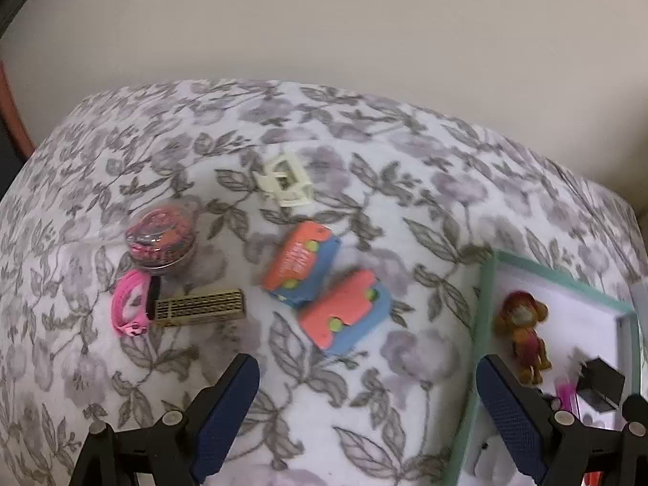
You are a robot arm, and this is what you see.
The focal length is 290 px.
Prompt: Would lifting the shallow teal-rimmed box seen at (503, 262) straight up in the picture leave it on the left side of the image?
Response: no

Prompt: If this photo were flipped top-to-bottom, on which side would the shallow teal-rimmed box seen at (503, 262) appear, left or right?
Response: right

